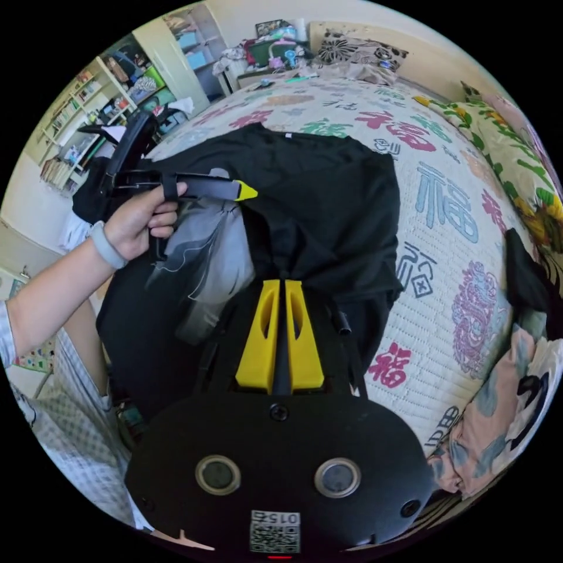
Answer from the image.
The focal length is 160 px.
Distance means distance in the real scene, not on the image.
spatial distance pixel (341,207) to pixel (207,189): 161 mm
depth at pixel (341,207): 174 mm
pixel (329,145) depth from viewpoint: 204 mm
lens-to-pixel (248,139) distance: 247 mm
pixel (294,288) depth (from camera): 110 mm
deeper of pixel (311,170) and pixel (207,189): pixel (311,170)
sensor-to-pixel (292,139) distance: 223 mm
